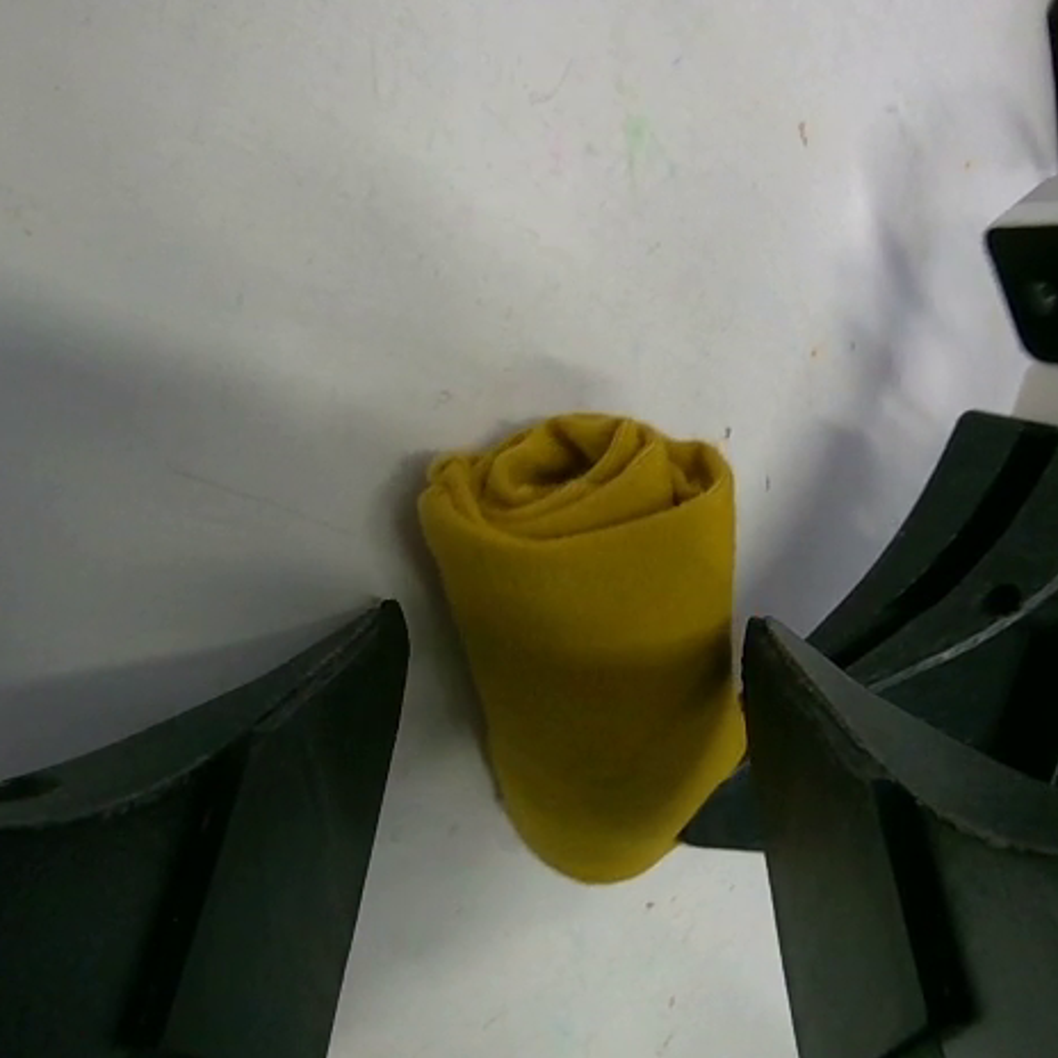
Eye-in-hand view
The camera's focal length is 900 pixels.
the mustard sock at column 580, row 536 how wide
4.5 centimetres
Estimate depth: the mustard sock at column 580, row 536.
13.0 centimetres
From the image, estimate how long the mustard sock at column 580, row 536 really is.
8.3 centimetres
